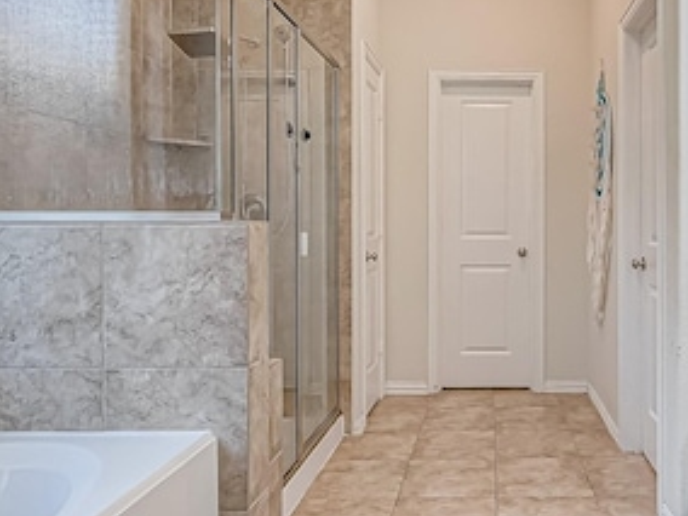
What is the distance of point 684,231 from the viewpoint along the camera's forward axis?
7.69 ft

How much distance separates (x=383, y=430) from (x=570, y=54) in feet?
8.15

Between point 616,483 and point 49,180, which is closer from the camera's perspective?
point 49,180

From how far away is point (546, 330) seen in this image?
4644 mm

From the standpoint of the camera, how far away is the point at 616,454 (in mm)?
3354

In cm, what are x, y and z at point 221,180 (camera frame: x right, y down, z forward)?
(-34, -23, 233)

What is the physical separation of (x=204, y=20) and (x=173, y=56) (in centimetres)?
24

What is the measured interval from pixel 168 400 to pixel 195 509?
0.32 metres

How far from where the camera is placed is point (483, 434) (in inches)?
150

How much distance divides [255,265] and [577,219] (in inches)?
112

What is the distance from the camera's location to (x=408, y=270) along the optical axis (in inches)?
187

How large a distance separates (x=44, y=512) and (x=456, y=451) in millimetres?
2011

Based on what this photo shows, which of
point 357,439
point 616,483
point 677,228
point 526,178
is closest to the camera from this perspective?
point 677,228

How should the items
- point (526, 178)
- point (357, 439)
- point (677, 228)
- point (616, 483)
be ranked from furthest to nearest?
point (526, 178) > point (357, 439) > point (616, 483) > point (677, 228)

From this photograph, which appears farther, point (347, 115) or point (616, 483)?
point (347, 115)

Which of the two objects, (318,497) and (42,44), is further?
(318,497)

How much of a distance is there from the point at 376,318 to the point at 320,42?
1.60 meters

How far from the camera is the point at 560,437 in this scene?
12.1ft

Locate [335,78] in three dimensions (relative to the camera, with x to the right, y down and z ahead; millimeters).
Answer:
(-23, -894, 3829)

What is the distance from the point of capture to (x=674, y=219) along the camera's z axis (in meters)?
2.42

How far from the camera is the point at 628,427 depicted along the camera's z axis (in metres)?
3.39

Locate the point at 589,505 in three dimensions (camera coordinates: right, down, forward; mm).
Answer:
(928, 931, 2787)

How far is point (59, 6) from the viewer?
8.40 ft
